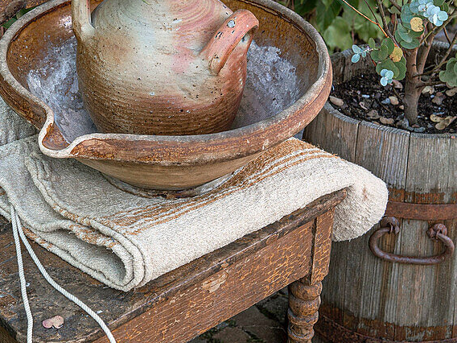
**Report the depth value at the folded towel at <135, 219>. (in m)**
Roughly 1.527 metres from the viewpoint.

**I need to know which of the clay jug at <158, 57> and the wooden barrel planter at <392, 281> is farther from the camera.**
That's the wooden barrel planter.

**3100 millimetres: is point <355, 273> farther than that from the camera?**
Nope

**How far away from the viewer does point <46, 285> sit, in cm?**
Looks like 151.0 centimetres.

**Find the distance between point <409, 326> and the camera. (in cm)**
193.8 centimetres from the camera.

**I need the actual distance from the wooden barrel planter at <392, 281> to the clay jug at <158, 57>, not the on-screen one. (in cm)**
62.7 centimetres or so.

